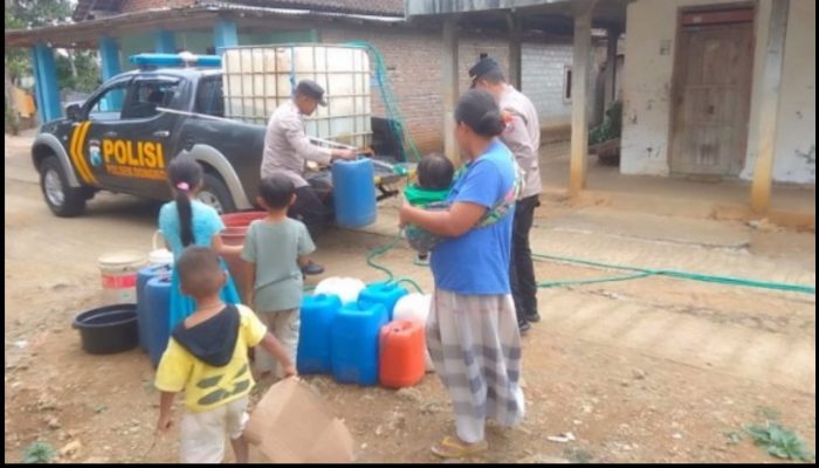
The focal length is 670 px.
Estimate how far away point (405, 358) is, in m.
3.73
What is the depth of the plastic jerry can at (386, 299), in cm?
397.5
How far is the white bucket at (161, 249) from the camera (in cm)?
444.5
